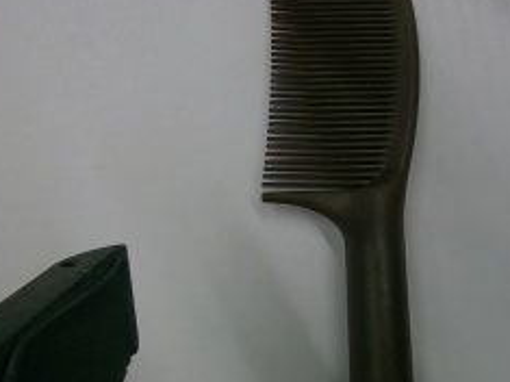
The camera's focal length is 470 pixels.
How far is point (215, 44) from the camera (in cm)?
16.4
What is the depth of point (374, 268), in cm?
13.8
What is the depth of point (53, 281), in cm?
7.2
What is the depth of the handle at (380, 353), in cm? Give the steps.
Physical size: about 1.7 cm
Edge pixels: (349, 355), (408, 352)
Apparent size = sqrt((408 - 349)^2 + (355 - 352)^2) = 59 px
Distance from the camera = focal length * physical size / apparent size = 470 * 1.7 / 59 = 13.5 cm
